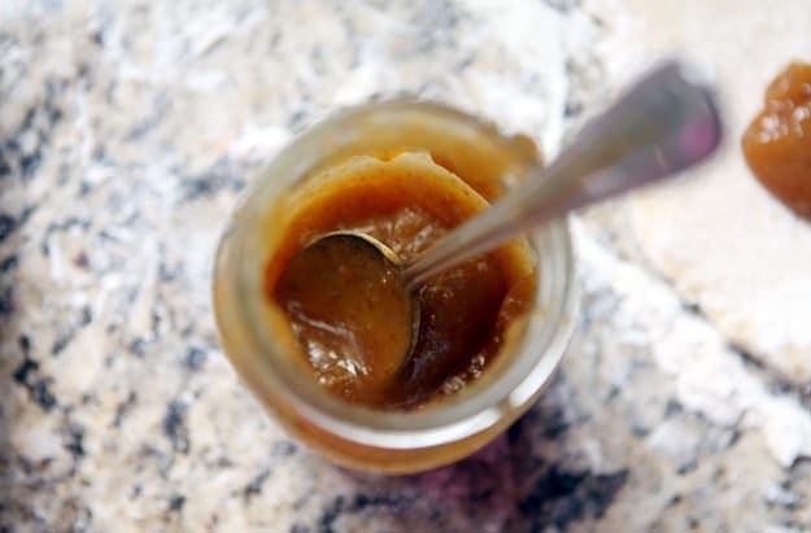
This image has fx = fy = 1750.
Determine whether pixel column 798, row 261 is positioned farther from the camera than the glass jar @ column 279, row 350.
yes
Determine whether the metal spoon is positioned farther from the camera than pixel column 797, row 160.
no
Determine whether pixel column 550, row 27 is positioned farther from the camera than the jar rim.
yes
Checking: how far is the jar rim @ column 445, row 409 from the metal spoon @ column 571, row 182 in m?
approximately 0.062 m
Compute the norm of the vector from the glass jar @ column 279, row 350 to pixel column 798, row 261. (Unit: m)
approximately 0.136 m
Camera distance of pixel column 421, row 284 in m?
approximately 0.361 m
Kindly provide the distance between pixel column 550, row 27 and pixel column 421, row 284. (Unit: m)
approximately 0.097 m
